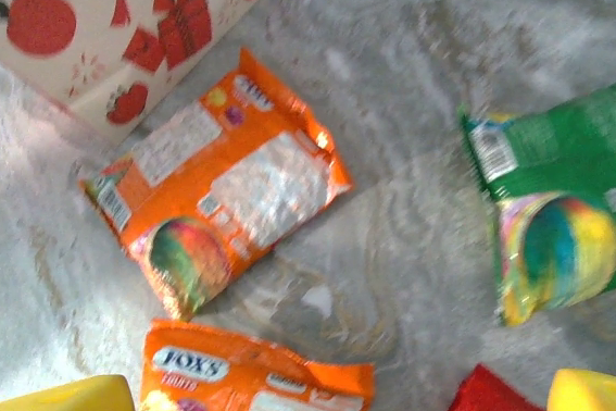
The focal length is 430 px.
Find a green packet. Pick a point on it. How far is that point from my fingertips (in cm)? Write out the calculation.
Where the fingertips would meet: pixel (341, 392), depth: about 9.3 cm
Green packet: pixel (580, 177), depth: about 22.9 cm
Ahead = object depth - fingertip depth = 22.9 - 9.3 = 13.6 cm
Right of the fingertips: about 13.1 cm
Down from the fingertips: about -6.5 cm
Distance = sqrt(ahead^2 + right^2 + down^2) = sqrt(13.6^2 + 13.1^2 + (-6.5)^2) = 20.0 cm
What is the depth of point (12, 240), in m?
0.318
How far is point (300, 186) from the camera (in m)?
0.269
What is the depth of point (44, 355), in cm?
28.8
